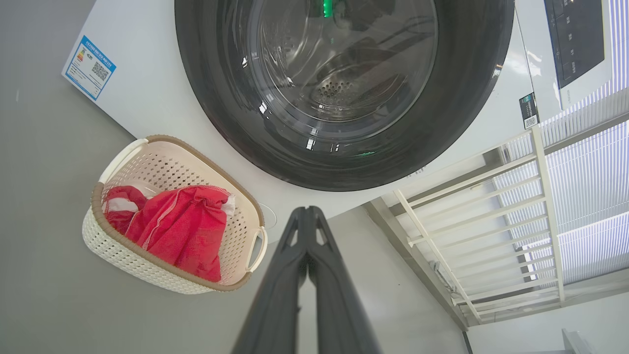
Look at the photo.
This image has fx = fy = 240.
Prompt: Taking depth into account, what's the distance between the door and the white railing?
Options: 49.4 cm | 296.2 cm | 89.8 cm | 163.0 cm
Response: 163.0 cm

Prompt: With the gripper opened to 18 cm, will the basket fit between the fingers?
Options: No | Yes
Response: No

Prompt: Does the clothes or the white railing sit farther from the camera?
Options: the clothes | the white railing
Response: the white railing

